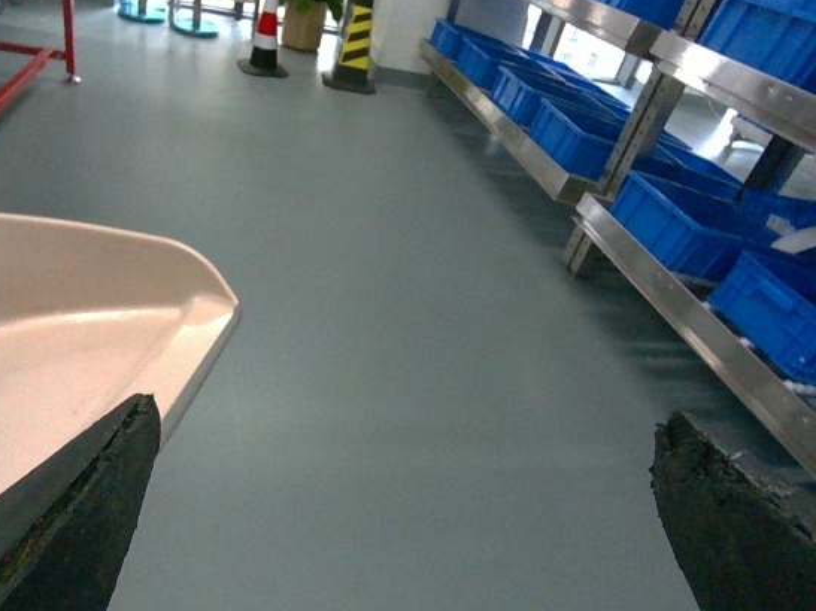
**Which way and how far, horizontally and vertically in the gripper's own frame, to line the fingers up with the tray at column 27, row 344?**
15.2 centimetres to the left; 8.9 centimetres down

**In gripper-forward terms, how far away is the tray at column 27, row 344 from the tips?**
12.8 centimetres

